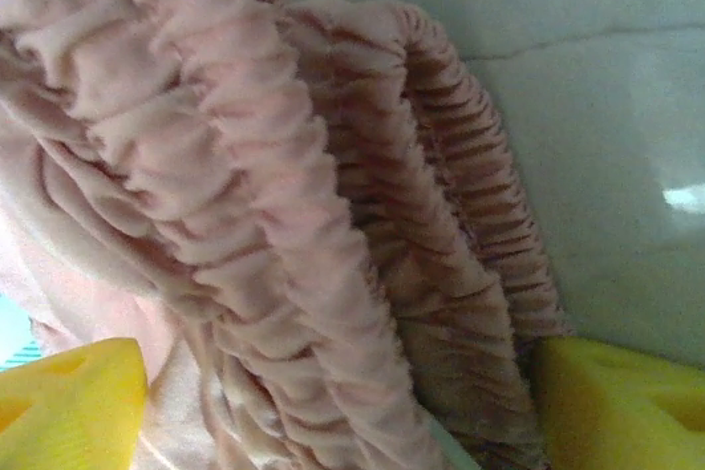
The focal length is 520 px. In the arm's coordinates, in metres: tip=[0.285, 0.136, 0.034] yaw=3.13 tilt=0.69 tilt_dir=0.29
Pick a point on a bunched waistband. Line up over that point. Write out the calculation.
Bunched waistband: pixel (255, 193)
Spot straight below the gripper: (336, 364)
Offset right in the picture ≈ -0.006 m
Offset up in the picture ≈ 0.043 m
Picture right, in the arm's axes = (cos(yaw), sin(yaw)) = (cos(3.13), sin(3.13)) = (-1.000, 0.012)
Picture up, in the arm's axes = (-sin(yaw), cos(yaw)) = (-0.012, -1.000)
Move = offset right * picture right + offset up * picture up = -0.006 * (-1.000, 0.012) + 0.043 * (-0.012, -1.000) = (0.005, -0.043) m
Target = tip + move = (0.285, 0.136) + (0.005, -0.043) = (0.290, 0.093) m
Distance to move = sqrt(0.005^2 + (-0.043)^2) = 0.043 m
Already lined up (within 0.02 m)? 0.043 >= 0.02, so no
